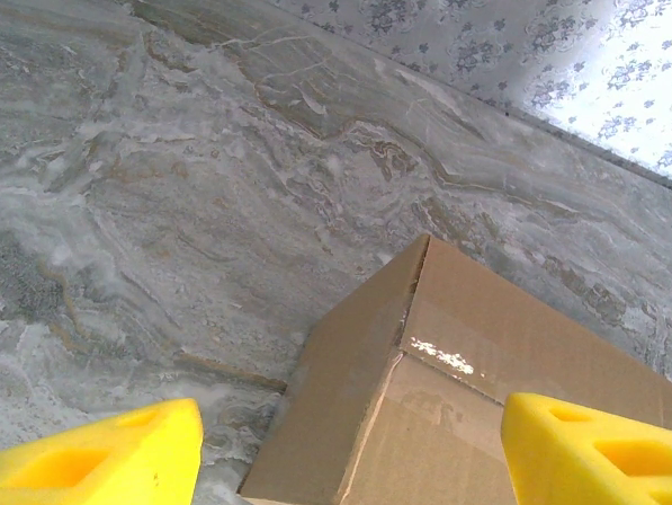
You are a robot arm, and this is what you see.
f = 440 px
| lens-to-tape located at (441, 356) distance | 18.9 centimetres |
| more distant of the surface at (619, 480) / the surface at (214, 184) | the surface at (214, 184) |
| viewer distance to the surface at (287, 237) | 37.7 centimetres |
| depth of the surface at (478, 300) | 21.0 centimetres |
| the surface at (26, 27) or the surface at (373, 454) in front | the surface at (373, 454) |
| estimated 3D distance, the tape located at (441, 356) to the surface at (214, 184) | 25.5 centimetres |
| the surface at (188, 259) depth | 33.8 centimetres |
| the surface at (287, 237) distance from the surface at (188, 259) | 8.3 centimetres |
